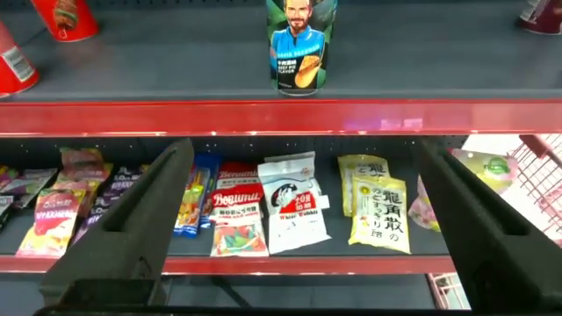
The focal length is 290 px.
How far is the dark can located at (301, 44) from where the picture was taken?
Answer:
27.6 centimeters.
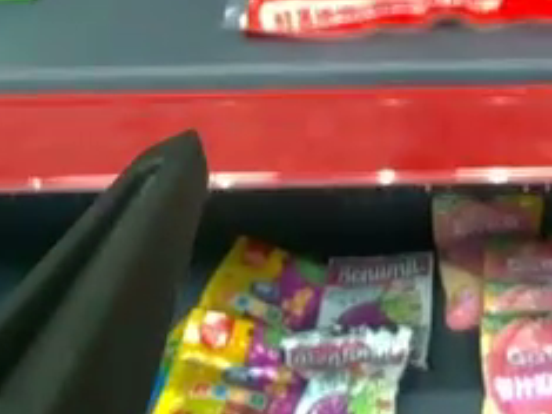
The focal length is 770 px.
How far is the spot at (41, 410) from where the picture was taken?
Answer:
8.2 centimeters.
